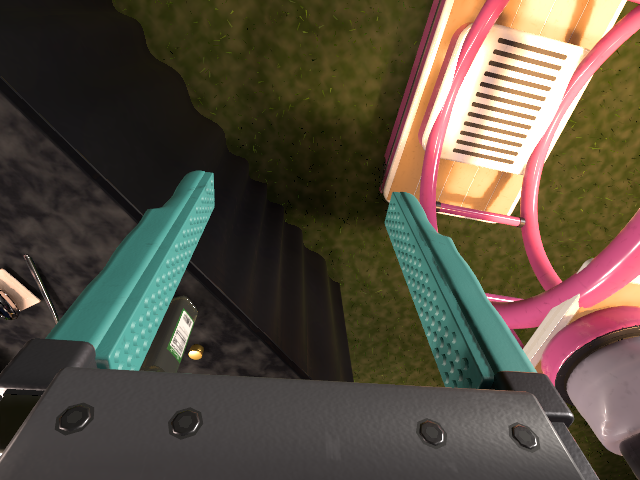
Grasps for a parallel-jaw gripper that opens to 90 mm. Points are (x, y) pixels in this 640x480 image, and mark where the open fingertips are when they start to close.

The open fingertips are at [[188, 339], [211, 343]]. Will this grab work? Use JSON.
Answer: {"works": false, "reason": "misses"}

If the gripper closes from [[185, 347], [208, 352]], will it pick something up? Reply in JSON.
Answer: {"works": true}

